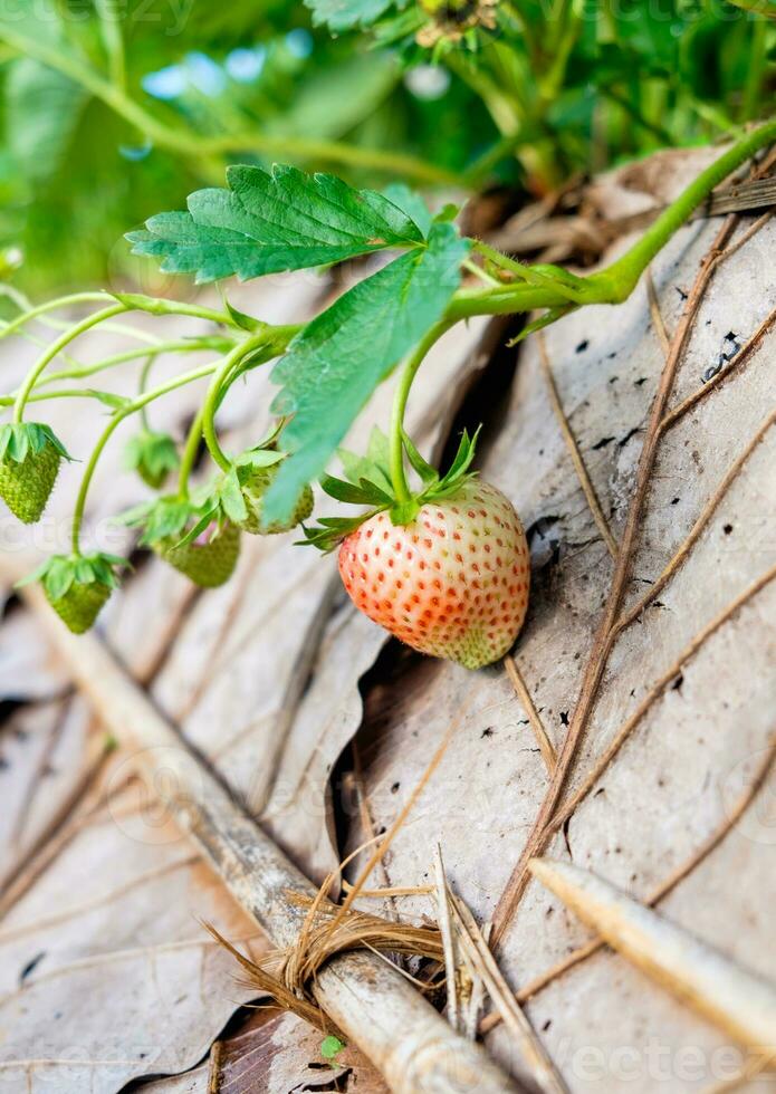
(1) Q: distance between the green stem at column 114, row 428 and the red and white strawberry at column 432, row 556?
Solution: 57 mm
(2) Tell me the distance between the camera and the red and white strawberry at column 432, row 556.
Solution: 230 mm
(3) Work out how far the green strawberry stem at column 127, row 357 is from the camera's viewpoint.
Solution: 250 mm
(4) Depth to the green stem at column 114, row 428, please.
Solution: 239 mm
